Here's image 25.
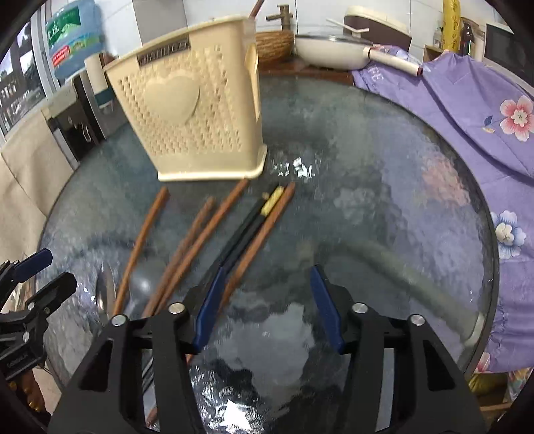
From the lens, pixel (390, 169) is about 8.2 inches away.
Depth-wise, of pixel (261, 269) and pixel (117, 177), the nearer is pixel (261, 269).
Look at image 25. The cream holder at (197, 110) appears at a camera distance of 6.1 inches.
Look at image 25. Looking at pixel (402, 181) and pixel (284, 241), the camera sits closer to pixel (284, 241).
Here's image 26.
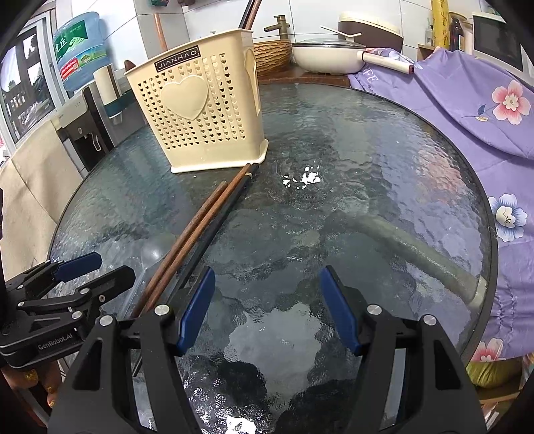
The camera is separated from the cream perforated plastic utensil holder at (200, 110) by 7.4 inches.
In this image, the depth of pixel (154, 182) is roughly 10.2 inches.
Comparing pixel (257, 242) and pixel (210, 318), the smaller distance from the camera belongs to pixel (210, 318).
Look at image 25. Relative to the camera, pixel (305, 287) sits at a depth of 5.4 inches.
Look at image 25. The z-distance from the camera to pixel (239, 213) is 7.3 inches.
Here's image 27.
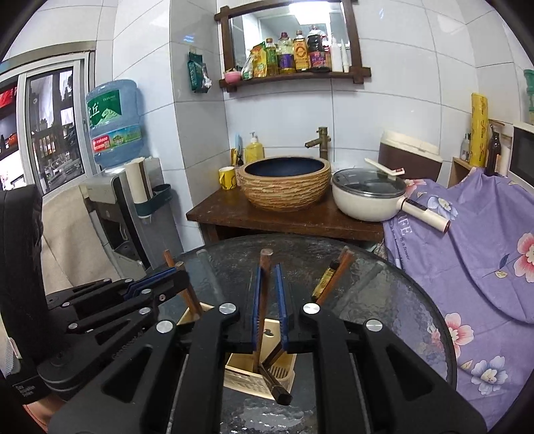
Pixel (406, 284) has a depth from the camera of 15.6 inches.
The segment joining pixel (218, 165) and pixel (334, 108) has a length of 26.6 inches.
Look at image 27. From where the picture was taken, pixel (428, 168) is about 24.9 inches away.
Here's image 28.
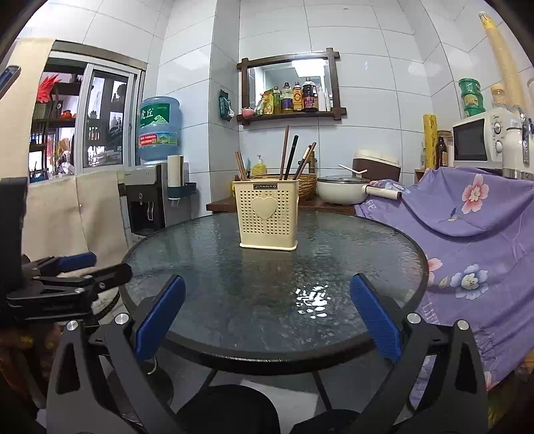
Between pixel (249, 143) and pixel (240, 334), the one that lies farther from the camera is pixel (249, 143).
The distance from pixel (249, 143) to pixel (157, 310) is 59.5 inches.
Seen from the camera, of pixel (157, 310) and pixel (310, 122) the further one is pixel (310, 122).
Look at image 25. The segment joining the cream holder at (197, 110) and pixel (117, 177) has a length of 8.1 inches.
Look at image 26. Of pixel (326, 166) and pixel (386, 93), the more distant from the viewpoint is pixel (386, 93).
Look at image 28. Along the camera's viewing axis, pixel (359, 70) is 42.8 inches out.
